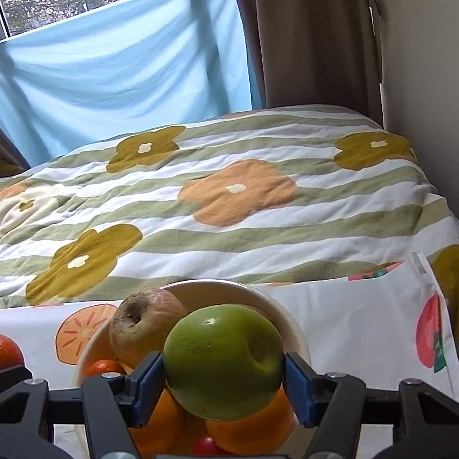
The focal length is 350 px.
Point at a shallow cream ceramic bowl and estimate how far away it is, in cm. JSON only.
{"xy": [196, 293], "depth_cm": 34.0}
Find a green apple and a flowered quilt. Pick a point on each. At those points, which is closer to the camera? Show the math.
Green apple: pixel (222, 355), depth ~ 12.1 cm
Flowered quilt: pixel (293, 192), depth ~ 80.2 cm
Depths: 12.1 < 80.2
Closer: green apple
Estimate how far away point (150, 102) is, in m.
1.431
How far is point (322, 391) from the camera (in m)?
0.099
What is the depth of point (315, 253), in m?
0.635
